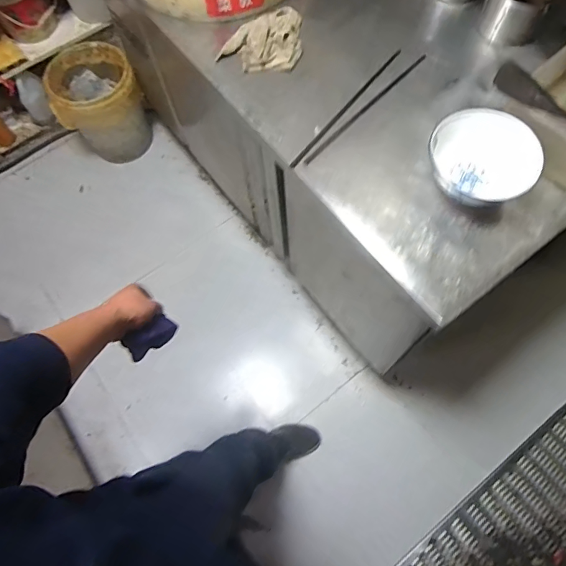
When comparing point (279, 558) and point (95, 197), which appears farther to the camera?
point (95, 197)

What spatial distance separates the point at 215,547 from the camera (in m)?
0.499

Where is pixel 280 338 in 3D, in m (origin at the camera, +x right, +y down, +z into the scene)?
(-0.008, 0.210, 1.614)

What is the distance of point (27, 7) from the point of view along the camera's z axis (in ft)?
5.406

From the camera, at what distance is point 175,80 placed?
158.3 centimetres

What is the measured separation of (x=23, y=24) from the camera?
1.680 m

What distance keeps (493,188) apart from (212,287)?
1.130 m

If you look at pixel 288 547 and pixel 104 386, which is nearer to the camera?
pixel 288 547

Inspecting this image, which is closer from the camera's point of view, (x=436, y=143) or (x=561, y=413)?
(x=436, y=143)

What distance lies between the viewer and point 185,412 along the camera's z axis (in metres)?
1.531

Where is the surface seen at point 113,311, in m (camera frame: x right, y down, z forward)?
(-0.256, 0.043, 0.644)

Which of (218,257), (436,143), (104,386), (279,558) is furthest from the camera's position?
(218,257)

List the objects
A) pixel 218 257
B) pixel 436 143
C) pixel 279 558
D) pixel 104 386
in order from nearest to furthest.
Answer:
pixel 436 143
pixel 279 558
pixel 104 386
pixel 218 257

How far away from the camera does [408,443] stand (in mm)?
1434

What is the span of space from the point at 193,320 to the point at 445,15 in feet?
4.186

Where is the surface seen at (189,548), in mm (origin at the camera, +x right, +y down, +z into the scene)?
(-108, 308, 494)

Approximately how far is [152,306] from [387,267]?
42.2 centimetres

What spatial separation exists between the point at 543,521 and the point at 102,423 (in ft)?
4.798

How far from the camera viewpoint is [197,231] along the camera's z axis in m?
1.740

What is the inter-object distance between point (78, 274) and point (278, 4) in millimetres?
1267

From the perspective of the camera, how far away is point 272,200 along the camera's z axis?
3.939 ft

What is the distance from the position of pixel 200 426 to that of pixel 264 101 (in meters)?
1.090

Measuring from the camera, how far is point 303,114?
0.933 m
